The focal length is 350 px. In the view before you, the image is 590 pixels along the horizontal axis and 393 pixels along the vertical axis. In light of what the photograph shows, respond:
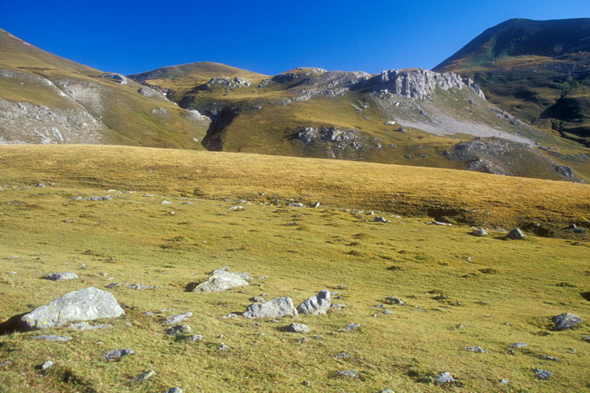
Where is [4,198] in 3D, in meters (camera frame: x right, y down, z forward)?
(-37.06, 0.22, 44.11)

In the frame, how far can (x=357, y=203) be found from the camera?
5783 cm

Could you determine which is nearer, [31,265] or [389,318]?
[389,318]

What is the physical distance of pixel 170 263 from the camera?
24.9 m

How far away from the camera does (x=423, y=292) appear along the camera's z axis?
2305 centimetres

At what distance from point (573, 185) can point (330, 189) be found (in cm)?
5010

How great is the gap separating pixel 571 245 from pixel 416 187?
27474mm

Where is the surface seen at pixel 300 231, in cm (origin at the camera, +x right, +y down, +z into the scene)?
(60, 393, 3876)

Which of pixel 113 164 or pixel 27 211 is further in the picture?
pixel 113 164

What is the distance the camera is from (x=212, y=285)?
61.4 feet

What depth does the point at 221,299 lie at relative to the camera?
16666mm

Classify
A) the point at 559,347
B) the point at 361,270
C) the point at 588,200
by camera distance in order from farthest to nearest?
1. the point at 588,200
2. the point at 361,270
3. the point at 559,347

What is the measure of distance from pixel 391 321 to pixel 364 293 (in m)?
5.75

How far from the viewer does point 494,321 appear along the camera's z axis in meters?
17.2

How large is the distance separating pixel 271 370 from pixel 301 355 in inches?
57.3

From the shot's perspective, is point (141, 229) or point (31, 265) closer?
point (31, 265)

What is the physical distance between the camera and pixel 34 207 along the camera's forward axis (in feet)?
131

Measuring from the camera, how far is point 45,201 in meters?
44.4

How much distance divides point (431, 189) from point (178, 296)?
184 ft

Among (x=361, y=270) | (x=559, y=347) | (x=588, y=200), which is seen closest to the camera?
(x=559, y=347)

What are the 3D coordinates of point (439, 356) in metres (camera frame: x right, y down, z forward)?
(4.82, 5.35, 11.62)

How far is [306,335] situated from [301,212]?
37852mm

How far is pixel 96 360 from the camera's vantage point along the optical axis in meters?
8.76
